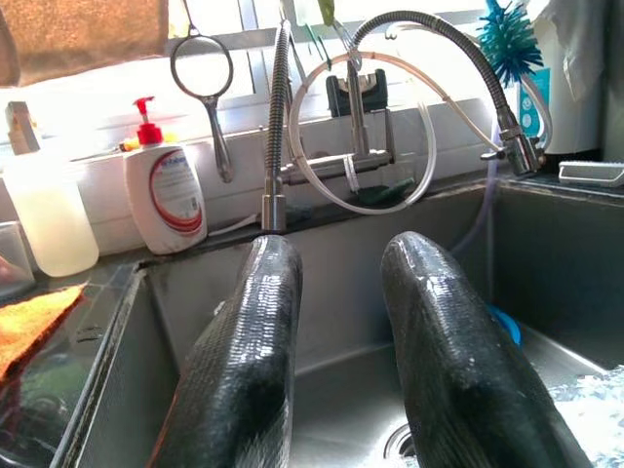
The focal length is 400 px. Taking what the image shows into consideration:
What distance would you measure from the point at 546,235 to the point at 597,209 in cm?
8.1

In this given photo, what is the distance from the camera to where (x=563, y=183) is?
508mm

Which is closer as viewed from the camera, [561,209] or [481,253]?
[561,209]

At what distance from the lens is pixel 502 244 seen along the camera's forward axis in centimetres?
60.4

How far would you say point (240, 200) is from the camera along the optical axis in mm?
558

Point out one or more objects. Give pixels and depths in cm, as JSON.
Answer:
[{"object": "faucet", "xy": [276, 126], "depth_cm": 36.9}]

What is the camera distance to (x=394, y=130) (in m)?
0.586

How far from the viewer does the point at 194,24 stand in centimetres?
52.5

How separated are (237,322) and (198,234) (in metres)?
0.463

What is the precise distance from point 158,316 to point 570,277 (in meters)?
0.525

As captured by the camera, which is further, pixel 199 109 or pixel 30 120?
pixel 199 109

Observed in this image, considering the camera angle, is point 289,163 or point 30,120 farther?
point 289,163

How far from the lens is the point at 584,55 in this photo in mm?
494

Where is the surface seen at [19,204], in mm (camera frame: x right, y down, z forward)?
(-337, -33, 441)

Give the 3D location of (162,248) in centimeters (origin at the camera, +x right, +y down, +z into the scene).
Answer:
(-19.0, 1.9, 48.3)

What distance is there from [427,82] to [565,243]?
0.277 m

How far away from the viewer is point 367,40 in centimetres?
52.3

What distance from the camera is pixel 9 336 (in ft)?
1.062
